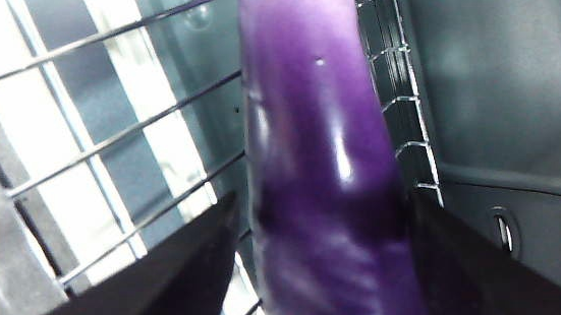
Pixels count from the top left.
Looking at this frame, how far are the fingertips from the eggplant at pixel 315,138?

roughly 2.6 cm

